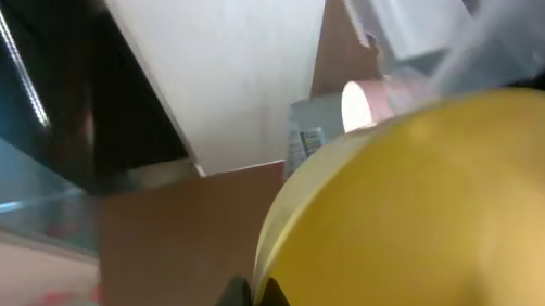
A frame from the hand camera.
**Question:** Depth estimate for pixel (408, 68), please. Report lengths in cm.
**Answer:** 23.3 centimetres.

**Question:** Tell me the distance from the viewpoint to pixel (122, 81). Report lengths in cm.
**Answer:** 74.7 centimetres.

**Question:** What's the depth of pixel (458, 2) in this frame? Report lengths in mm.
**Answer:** 270 millimetres.

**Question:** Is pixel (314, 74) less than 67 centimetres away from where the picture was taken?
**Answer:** Nope.

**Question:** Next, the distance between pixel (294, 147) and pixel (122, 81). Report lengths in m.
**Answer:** 0.398 metres.

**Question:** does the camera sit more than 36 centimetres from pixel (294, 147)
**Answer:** Yep.

